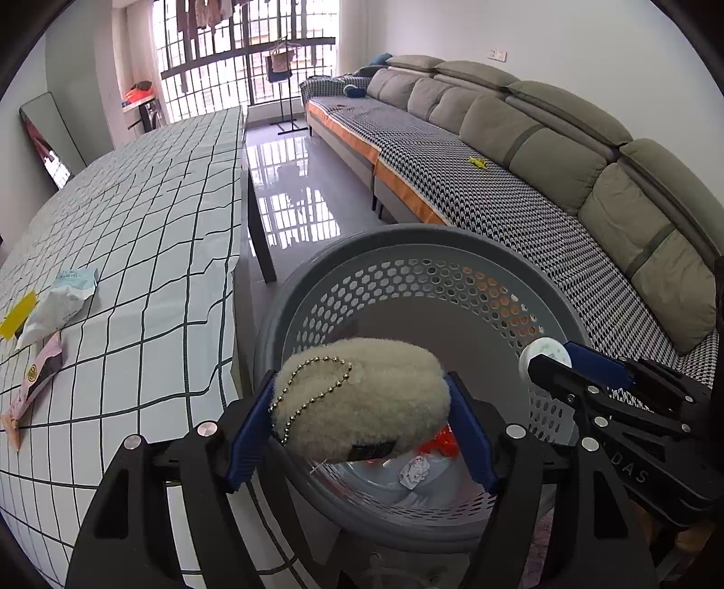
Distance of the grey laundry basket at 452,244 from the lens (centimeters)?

Approx. 25.7 cm.

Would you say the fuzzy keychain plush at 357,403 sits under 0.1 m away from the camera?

Yep.

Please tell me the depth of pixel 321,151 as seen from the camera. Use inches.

Approx. 85.8 in.

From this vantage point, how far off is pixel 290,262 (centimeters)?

Approx. 127.8 cm.

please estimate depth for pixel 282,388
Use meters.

Approx. 0.091 m.

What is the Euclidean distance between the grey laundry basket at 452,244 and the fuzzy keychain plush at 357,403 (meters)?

Approx. 0.215 m.

